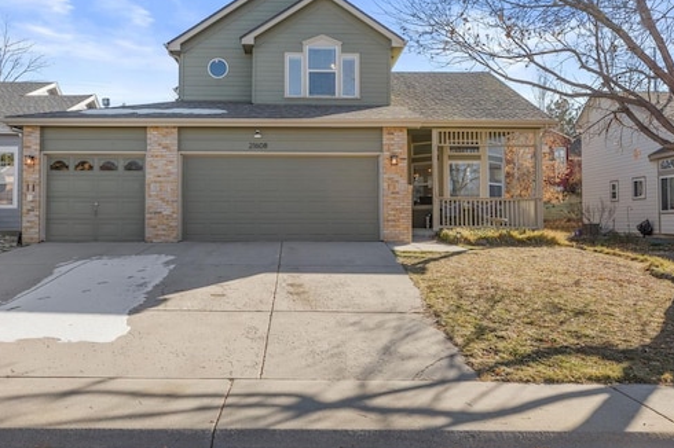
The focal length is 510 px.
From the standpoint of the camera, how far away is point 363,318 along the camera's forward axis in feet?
21.7

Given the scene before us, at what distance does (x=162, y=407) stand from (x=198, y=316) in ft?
8.07

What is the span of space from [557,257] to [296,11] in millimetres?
9705

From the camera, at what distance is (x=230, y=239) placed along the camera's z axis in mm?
12635

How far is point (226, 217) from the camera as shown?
41.5 feet

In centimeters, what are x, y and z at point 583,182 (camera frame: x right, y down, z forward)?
(1254, -216, 2610)

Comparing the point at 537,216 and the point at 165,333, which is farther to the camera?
the point at 537,216

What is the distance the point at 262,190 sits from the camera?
12.7 metres

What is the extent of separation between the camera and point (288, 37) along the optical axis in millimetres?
14593

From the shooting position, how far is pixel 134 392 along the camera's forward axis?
437 centimetres

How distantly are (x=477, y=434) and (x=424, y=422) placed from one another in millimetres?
396

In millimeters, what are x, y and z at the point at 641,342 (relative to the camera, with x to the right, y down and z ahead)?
(3420, 1331, 5856)

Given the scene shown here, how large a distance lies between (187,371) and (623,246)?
557 inches

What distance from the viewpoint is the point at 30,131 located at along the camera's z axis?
478 inches

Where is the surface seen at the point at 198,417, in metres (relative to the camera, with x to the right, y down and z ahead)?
(-1.08, 1.50, 3.97)

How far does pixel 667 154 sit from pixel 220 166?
16.0m

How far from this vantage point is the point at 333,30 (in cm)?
1465

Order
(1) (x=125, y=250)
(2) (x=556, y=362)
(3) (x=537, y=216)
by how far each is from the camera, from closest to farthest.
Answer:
(2) (x=556, y=362)
(1) (x=125, y=250)
(3) (x=537, y=216)

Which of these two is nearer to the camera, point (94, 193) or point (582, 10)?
point (582, 10)

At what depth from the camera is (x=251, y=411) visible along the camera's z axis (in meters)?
4.07

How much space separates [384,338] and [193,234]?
26.1 feet

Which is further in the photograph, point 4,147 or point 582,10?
point 4,147

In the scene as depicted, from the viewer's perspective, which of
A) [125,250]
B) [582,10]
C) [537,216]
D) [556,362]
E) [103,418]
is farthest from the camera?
[537,216]
